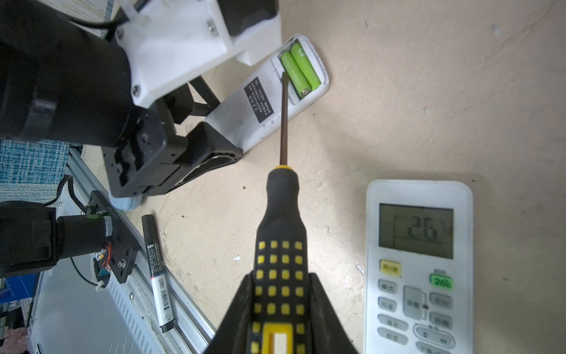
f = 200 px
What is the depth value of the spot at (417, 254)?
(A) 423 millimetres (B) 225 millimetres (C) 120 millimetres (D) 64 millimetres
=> (C) 120 millimetres
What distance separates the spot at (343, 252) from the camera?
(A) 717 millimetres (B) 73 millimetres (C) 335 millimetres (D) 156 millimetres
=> (D) 156 millimetres
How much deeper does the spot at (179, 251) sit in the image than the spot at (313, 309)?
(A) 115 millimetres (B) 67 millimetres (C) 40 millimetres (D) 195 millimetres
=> (D) 195 millimetres
